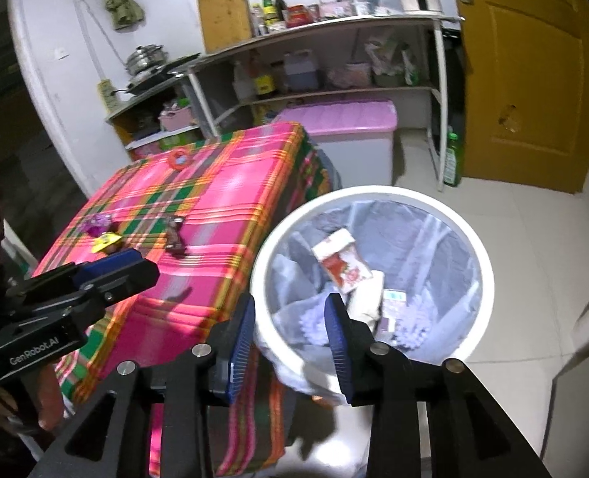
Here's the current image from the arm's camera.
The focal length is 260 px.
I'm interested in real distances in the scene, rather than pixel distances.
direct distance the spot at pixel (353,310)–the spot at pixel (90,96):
171.8 cm
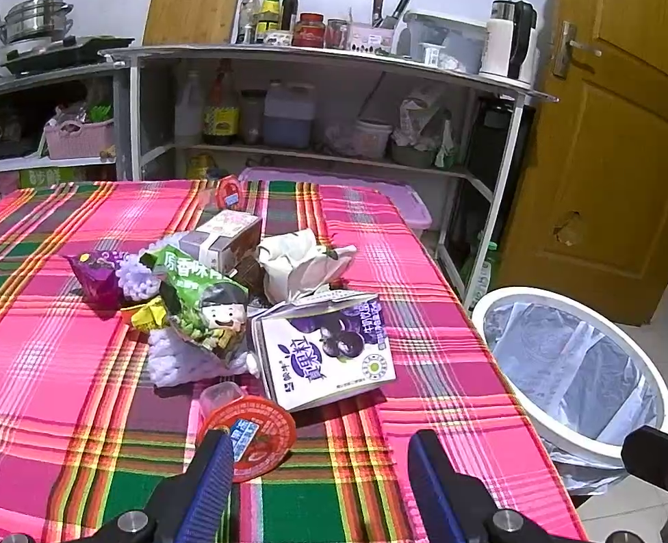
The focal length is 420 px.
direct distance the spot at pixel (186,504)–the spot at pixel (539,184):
134.0 cm
